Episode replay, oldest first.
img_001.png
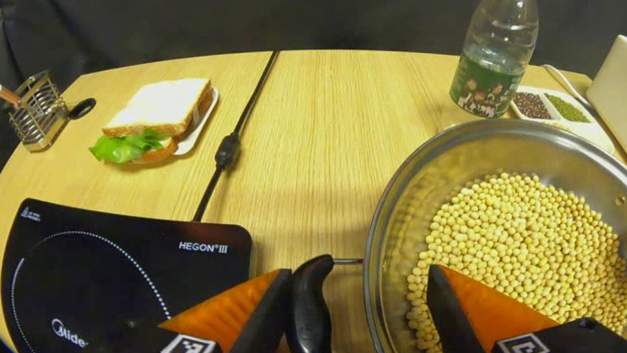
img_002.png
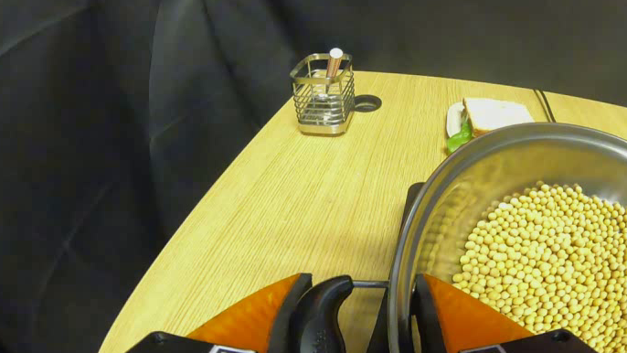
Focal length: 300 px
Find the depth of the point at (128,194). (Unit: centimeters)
Roughly 60.9 cm
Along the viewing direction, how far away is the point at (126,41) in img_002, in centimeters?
Roughly 48.8 cm
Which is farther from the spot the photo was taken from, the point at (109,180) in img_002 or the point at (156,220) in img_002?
The point at (156,220) in img_002
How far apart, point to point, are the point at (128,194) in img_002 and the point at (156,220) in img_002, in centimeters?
Roughly 12.1 cm
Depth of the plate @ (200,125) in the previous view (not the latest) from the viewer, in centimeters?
Roughly 31.3 cm
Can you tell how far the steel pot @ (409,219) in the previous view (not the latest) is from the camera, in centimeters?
Roughly 19.1 cm
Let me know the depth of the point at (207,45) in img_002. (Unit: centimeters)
Roughly 64.2 cm
